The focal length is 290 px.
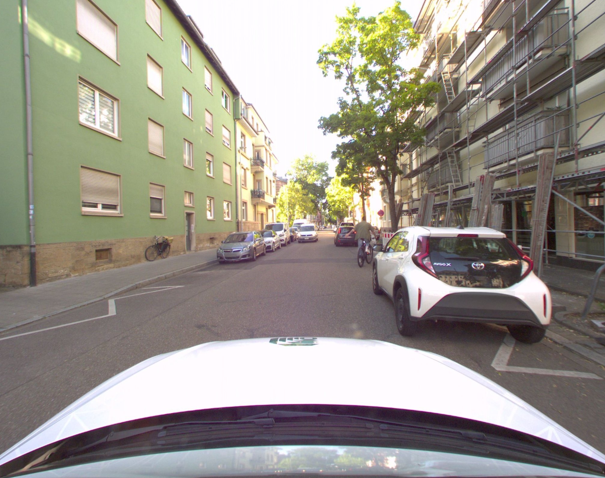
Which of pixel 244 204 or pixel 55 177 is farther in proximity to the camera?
pixel 244 204

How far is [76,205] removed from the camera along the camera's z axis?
9.10m

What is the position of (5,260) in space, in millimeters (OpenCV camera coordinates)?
(-8103, 568, 7607)

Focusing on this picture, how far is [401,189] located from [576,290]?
66.4 feet

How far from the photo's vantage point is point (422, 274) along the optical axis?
3.93 m

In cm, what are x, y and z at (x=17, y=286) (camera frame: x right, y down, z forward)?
(-769, 126, 757)

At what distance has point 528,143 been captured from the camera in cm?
914

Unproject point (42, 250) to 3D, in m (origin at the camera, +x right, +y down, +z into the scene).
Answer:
(-7.41, 0.33, 7.97)

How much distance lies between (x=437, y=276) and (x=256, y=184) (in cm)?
3005

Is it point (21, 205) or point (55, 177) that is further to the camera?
point (55, 177)

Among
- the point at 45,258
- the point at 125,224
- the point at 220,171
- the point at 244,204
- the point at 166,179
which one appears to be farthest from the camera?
the point at 244,204

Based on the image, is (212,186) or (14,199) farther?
(212,186)

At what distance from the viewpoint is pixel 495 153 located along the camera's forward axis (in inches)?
430

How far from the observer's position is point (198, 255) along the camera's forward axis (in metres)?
15.8

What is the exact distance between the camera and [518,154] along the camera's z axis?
966 centimetres

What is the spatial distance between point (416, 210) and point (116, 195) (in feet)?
52.2

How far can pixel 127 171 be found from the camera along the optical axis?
37.7 feet

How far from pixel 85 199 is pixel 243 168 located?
19596 millimetres

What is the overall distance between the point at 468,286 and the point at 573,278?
5.79 metres

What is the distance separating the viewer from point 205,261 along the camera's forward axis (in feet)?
44.1

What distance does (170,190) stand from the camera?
1469cm

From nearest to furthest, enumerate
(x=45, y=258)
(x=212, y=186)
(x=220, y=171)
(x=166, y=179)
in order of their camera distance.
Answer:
1. (x=45, y=258)
2. (x=166, y=179)
3. (x=212, y=186)
4. (x=220, y=171)

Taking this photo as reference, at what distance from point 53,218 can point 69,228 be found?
0.65 metres
